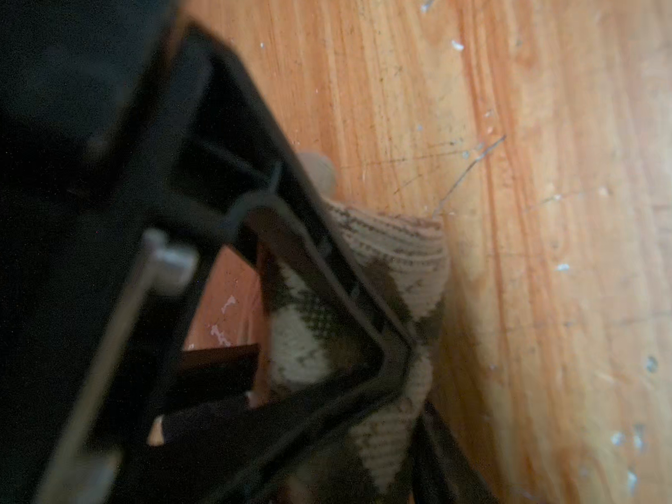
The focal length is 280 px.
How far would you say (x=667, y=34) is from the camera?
0.063 m

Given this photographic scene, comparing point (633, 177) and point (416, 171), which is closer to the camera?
point (633, 177)

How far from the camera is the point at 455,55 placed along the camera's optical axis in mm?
89

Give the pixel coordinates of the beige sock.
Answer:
(404, 261)

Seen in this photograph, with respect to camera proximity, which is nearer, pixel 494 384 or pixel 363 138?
pixel 494 384

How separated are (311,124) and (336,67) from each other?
0.94 inches

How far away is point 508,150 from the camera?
81 mm

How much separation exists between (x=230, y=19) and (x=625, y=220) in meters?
0.200

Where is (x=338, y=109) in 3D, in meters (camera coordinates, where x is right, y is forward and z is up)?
(0.001, 0.116, 0.056)

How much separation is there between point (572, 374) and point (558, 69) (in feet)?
0.249

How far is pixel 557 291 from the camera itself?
75 millimetres

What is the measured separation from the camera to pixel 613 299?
69 millimetres

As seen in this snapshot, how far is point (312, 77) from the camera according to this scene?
124 mm

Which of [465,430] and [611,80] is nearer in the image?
[611,80]

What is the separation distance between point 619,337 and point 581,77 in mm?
62

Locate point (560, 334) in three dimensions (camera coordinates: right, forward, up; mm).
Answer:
(60, 75, -20)

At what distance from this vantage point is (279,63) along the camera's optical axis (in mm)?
136

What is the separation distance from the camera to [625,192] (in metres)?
0.067
